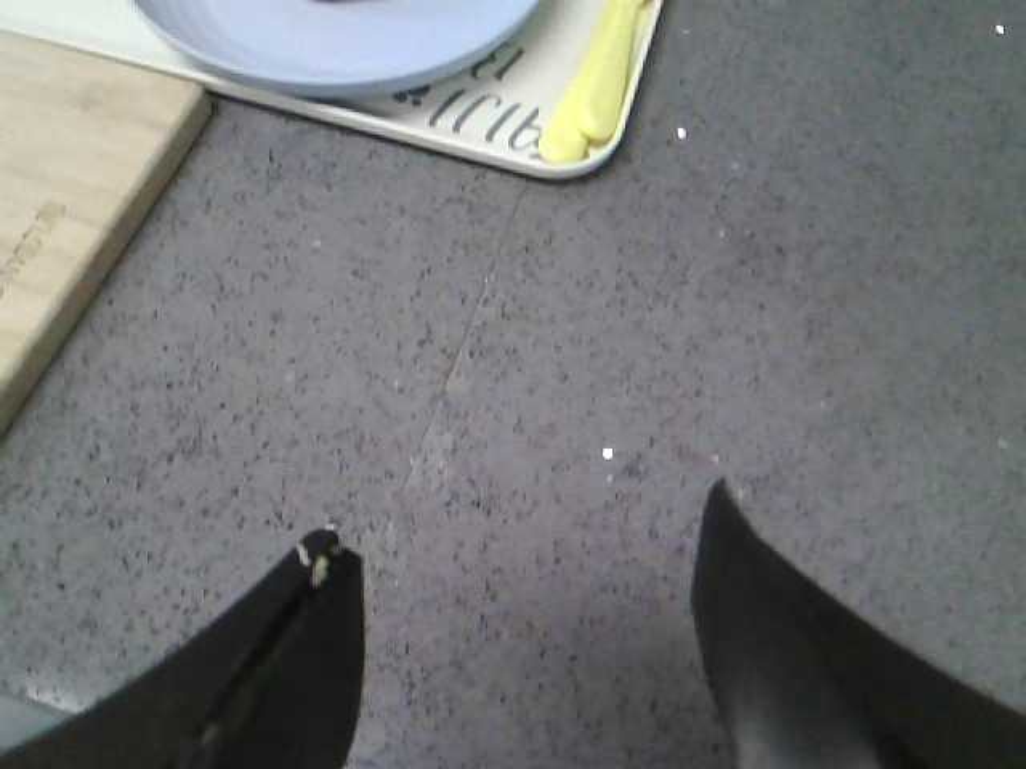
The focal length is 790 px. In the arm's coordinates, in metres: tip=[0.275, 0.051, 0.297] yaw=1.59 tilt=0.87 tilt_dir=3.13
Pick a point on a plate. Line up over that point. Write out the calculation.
Plate: pixel (323, 48)
Spot straight below the gripper: (507, 716)
Offset right in the picture ≈ -0.091 m
Offset up in the picture ≈ 0.313 m
Picture right, in the arm's axes = (cos(yaw), sin(yaw)) = (cos(1.59), sin(1.59)) = (-0.019, 1.000)
Picture up, in the arm's axes = (-sin(yaw), cos(yaw)) = (-1.000, -0.019)
Move = offset right × picture right + offset up × picture up = -0.091 × (-0.019, 1.000) + 0.313 × (-1.000, -0.019) = (-0.311, -0.097) m
New position = tip + move = (0.275, 0.051) + (-0.311, -0.097) = (-0.036, -0.046) m
Length of the move = √((-0.311)² + (-0.097)²) = 0.326 m
Lined up already (within 0.02 m)? 0.326 ≥ 0.02, so no
